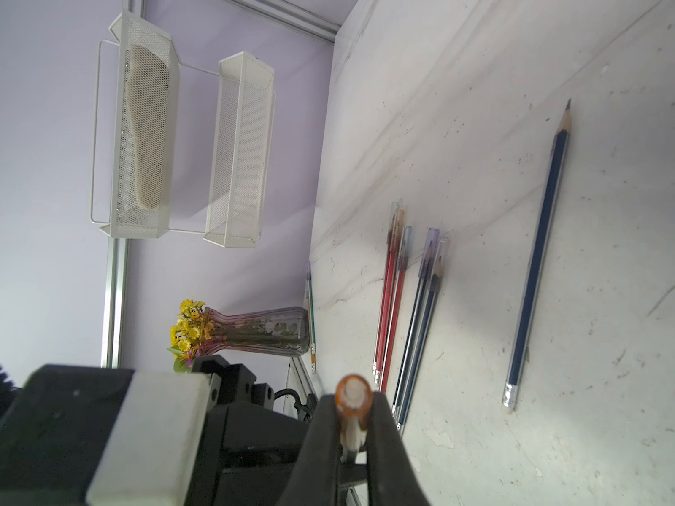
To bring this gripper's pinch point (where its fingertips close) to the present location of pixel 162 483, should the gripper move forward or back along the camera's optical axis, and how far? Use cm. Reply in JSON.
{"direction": "back", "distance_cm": 1.8}

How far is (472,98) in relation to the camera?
0.783ft

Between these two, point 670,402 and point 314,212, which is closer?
point 670,402

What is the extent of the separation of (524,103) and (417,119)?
0.135 meters

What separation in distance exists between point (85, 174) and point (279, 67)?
449 millimetres

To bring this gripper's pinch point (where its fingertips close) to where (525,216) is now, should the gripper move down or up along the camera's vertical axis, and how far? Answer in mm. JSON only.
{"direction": "up", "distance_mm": 72}

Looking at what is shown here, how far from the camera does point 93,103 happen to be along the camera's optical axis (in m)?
0.555

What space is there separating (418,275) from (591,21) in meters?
0.203

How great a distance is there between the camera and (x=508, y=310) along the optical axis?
0.194 meters

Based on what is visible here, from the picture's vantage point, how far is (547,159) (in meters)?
0.175

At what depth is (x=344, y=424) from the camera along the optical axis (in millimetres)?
84

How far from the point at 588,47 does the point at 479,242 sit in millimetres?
127

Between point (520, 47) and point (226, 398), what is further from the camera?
point (520, 47)

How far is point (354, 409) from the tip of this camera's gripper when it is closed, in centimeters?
1.8

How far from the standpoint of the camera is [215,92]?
0.614 metres

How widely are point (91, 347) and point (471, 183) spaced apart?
0.771 meters

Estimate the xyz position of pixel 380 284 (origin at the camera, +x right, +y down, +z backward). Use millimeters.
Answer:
(56, 37, -363)

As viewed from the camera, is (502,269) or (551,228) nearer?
(551,228)

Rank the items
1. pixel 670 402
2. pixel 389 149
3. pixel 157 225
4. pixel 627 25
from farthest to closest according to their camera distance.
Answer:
pixel 157 225 → pixel 389 149 → pixel 627 25 → pixel 670 402

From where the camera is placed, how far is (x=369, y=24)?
46.2 centimetres

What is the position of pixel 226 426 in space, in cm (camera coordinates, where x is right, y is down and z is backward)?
(-5.4, 8.0, -14.5)

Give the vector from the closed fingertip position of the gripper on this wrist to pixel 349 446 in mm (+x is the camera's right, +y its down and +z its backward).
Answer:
(-1, 12, 0)

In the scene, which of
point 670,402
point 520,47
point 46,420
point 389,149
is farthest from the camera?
point 389,149

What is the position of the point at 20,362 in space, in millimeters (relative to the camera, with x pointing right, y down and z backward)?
(-614, 199, -583)

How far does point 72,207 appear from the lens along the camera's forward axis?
0.571 m

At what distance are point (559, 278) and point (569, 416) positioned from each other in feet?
0.238

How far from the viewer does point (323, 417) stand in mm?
82
